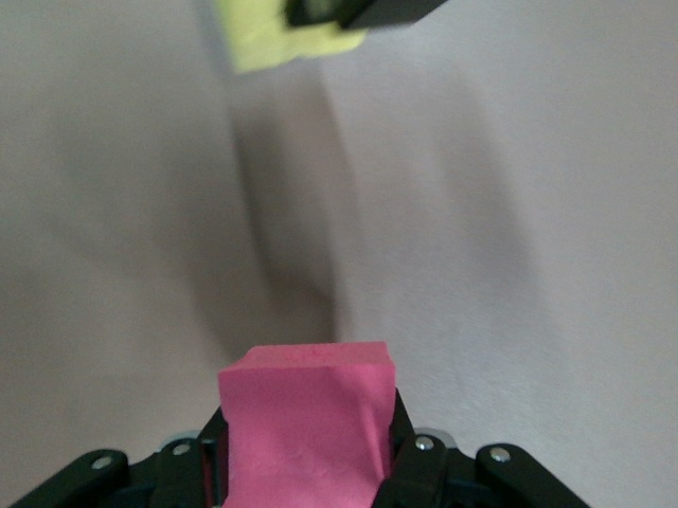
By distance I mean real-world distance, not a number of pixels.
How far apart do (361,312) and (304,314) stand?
34 millimetres

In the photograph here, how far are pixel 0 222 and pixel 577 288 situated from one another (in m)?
0.351

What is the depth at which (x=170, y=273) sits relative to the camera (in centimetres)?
24.5

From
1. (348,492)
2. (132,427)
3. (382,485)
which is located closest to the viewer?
(382,485)

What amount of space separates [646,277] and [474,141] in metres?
0.132

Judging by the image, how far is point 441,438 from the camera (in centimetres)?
11.6

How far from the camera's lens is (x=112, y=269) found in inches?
9.65

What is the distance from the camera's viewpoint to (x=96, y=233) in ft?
0.808

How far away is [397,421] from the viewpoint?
0.129 m

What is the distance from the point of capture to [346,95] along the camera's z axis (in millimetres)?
250

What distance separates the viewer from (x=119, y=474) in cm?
10.5

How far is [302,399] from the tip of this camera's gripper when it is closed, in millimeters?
40

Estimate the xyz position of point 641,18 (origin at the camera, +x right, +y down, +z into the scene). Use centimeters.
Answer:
(18.5, -14.6, 25.1)

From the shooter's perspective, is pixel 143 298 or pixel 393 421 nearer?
pixel 393 421

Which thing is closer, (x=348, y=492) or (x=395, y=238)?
(x=348, y=492)

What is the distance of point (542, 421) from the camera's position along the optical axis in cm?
24.0

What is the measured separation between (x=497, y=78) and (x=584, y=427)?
0.707ft

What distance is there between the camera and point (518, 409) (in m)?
0.240

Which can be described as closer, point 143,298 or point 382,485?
point 382,485

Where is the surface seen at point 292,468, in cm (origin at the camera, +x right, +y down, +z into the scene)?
(-1.5, 6.5, 12.5)

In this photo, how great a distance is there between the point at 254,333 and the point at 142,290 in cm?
7.2

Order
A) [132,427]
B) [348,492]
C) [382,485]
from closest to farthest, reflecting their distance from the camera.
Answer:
[382,485], [348,492], [132,427]

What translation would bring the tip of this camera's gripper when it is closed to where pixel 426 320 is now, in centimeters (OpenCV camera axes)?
(6.1, -2.1, 8.0)

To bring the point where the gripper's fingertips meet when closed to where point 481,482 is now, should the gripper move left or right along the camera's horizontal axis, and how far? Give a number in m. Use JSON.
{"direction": "right", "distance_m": 0.047}

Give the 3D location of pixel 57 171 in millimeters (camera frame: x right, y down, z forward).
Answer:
(-174, -51, 249)

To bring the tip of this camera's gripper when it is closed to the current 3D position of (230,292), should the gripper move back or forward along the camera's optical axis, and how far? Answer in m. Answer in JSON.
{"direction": "forward", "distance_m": 0.080}

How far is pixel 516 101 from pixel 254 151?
6.41 inches
